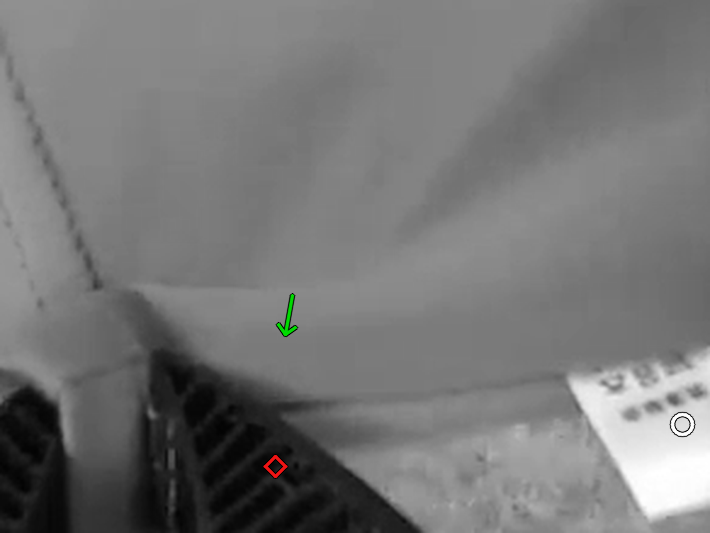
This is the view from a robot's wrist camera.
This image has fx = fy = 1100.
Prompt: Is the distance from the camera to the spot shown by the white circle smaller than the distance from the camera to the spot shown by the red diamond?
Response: no

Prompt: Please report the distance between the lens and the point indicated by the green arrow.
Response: 12.7 centimeters

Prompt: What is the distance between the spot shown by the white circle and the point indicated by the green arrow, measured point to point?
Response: 4.4 centimeters

